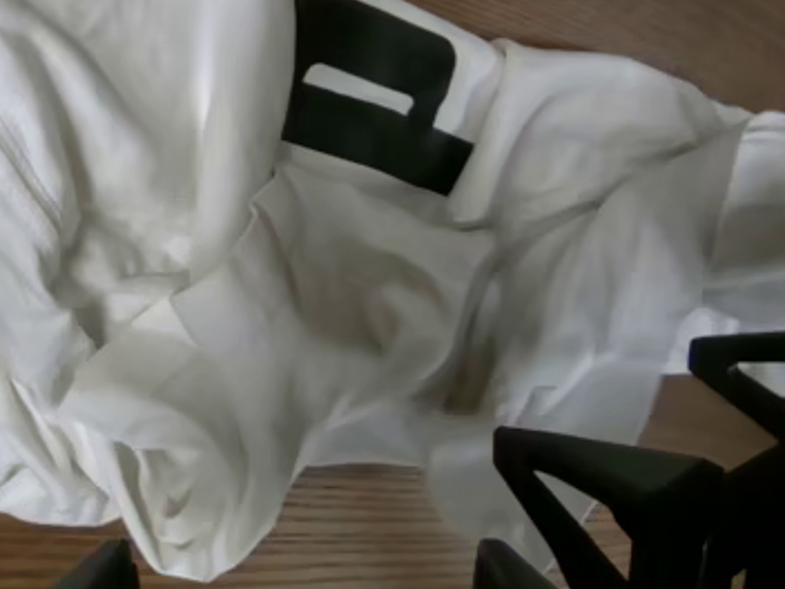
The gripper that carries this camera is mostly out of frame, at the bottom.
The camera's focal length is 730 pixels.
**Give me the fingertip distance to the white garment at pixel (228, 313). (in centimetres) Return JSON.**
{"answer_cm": 13.8}

